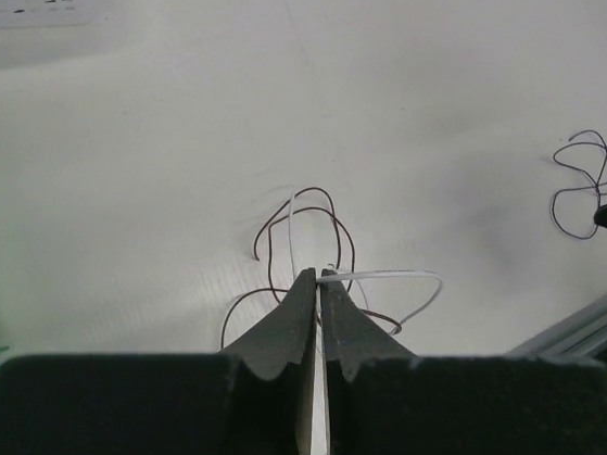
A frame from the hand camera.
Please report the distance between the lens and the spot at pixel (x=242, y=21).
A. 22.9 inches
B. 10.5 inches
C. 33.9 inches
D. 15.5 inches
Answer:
D
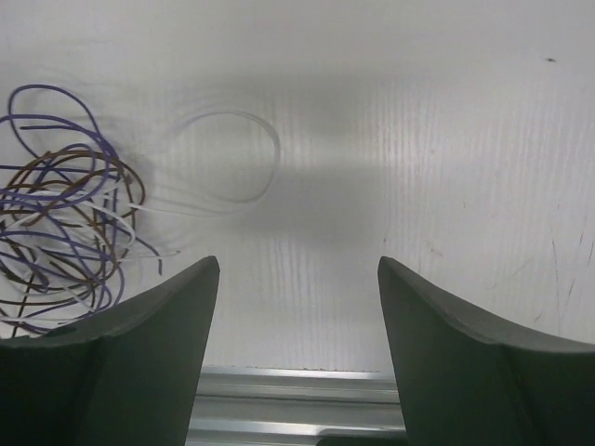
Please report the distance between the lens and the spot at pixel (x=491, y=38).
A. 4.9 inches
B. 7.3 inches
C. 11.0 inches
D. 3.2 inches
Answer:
B
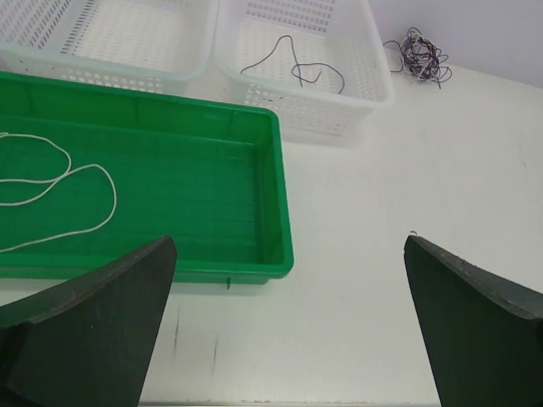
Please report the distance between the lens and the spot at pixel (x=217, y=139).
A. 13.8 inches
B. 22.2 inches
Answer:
B
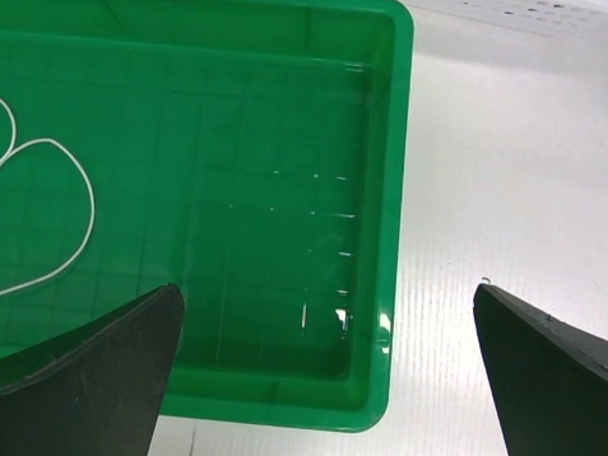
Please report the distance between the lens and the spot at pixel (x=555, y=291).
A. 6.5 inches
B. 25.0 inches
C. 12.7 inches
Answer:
C
